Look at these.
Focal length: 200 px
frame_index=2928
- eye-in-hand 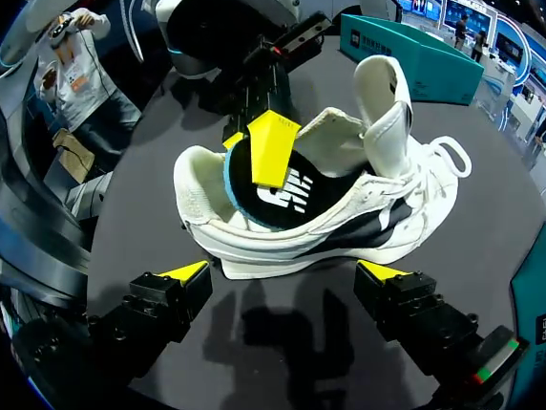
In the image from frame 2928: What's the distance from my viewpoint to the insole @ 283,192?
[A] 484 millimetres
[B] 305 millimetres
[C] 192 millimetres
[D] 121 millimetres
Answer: [D] 121 millimetres
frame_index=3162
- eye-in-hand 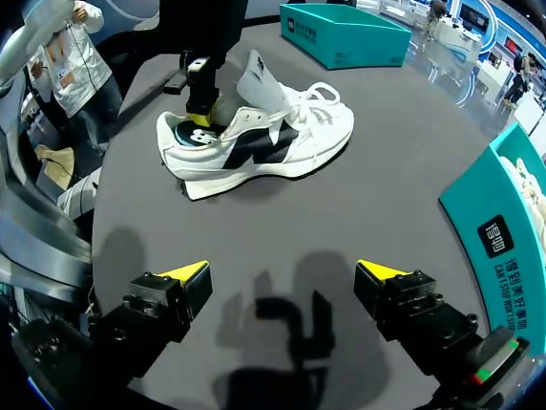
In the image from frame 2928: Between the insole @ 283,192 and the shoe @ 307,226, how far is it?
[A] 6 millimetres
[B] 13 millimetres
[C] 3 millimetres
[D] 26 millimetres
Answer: [D] 26 millimetres
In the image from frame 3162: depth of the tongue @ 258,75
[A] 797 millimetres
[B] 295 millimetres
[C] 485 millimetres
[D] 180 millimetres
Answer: [D] 180 millimetres
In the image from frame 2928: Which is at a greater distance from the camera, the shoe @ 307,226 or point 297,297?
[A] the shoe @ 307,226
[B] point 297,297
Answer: [B] point 297,297
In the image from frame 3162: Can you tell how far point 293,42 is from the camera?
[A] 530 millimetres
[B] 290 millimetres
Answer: [A] 530 millimetres
